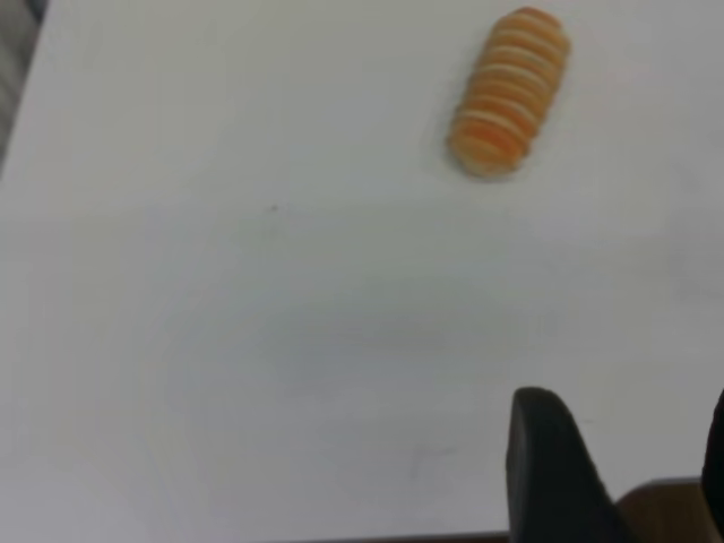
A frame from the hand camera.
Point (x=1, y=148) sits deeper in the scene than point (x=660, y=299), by 4.2 in.
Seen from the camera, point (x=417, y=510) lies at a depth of 15.9 in.
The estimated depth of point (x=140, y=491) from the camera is 16.5 in.
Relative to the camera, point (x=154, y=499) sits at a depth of 16.4 in.
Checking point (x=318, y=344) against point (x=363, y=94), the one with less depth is point (x=318, y=344).
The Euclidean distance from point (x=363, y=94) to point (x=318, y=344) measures 8.5 in.
